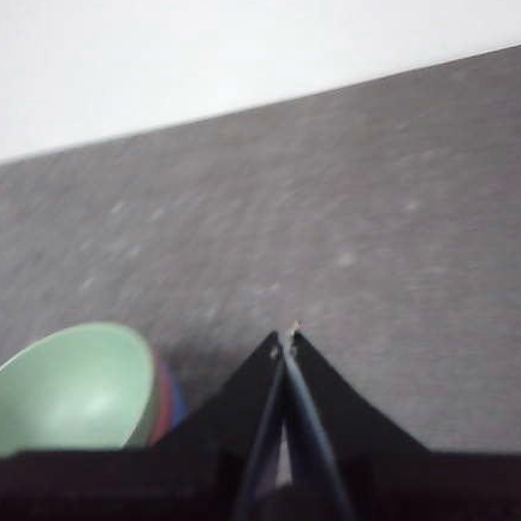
the green bowl at (78, 389) horizontal side vs hand = left
camera range to the green bowl at (78, 389) = 44.9 cm
